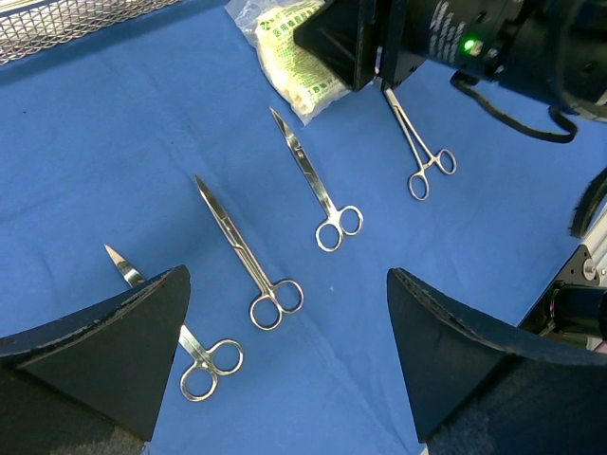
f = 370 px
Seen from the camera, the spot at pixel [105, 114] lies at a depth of 25.9 cm.
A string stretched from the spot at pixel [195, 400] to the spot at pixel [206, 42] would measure 27.6 cm.
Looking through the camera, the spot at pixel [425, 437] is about 10.6 cm away.
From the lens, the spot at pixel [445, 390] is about 9.1 cm away.
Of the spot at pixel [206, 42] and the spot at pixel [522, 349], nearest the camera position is the spot at pixel [522, 349].
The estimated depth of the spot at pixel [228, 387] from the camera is 28.9 cm.
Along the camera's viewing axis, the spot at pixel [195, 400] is 27.7 cm out.
